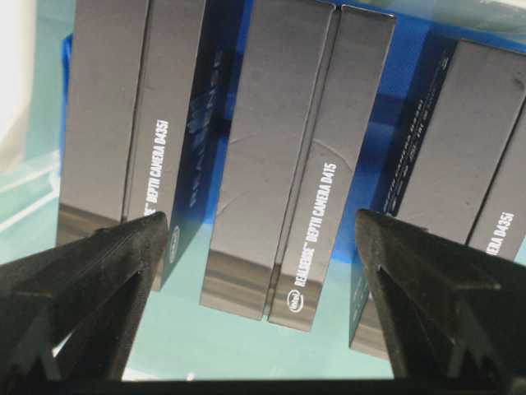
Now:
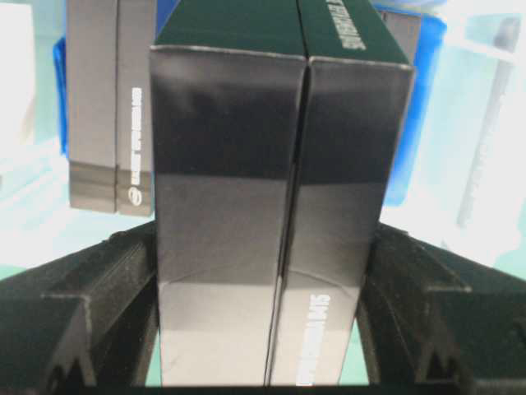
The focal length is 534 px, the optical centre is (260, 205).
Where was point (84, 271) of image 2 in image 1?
on the gripper
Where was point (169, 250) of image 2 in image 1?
moved
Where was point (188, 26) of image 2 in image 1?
out of view
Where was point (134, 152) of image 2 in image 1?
[148, 205]
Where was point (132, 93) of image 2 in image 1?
[156, 127]
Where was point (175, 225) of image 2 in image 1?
moved
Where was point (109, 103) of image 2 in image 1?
[122, 136]
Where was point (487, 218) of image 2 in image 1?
out of view
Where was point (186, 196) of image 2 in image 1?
moved
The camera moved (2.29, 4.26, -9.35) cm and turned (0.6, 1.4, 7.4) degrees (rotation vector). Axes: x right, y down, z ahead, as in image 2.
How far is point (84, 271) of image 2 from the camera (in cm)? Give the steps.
Match in image 1: it moves with the camera, so can't triangulate
Estimated depth ≈ 10.0 cm
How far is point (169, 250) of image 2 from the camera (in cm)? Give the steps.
Match in image 1: it moved, so can't triangulate
Estimated depth ≈ 12.1 cm
